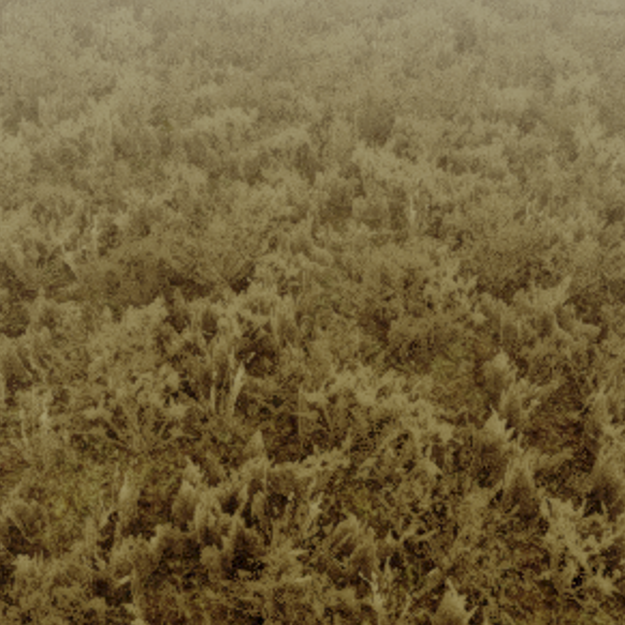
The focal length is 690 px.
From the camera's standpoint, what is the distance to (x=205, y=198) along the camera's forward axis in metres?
5.91

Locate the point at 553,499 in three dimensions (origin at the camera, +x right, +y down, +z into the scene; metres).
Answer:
(1.30, 0.96, 3.86)

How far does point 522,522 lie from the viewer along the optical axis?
4158mm

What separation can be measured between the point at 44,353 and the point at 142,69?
386 centimetres

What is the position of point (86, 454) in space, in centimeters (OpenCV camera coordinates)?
(-130, 78, 436)

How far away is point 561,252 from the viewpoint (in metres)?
5.08

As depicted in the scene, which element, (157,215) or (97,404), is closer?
(97,404)

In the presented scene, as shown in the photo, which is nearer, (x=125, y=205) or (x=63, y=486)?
(x=63, y=486)

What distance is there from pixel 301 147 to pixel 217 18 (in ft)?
9.66

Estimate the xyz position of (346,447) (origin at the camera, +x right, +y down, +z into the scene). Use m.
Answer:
(0.21, 0.72, 4.10)

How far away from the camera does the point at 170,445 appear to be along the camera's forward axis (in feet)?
14.5

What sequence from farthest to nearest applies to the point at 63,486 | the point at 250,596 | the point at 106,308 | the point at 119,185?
the point at 119,185 → the point at 106,308 → the point at 63,486 → the point at 250,596

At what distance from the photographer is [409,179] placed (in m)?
5.62

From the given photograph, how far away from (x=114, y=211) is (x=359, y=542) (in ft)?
11.0

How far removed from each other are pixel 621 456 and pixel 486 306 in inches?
56.5

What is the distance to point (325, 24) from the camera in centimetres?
827

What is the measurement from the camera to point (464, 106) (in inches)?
270

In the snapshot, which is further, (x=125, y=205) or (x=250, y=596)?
(x=125, y=205)

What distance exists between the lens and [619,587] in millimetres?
3794

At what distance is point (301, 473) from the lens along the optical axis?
3923 millimetres

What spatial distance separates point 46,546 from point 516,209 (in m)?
4.01

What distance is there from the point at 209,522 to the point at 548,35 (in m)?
7.40

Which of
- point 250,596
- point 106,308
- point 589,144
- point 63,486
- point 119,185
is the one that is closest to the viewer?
point 250,596
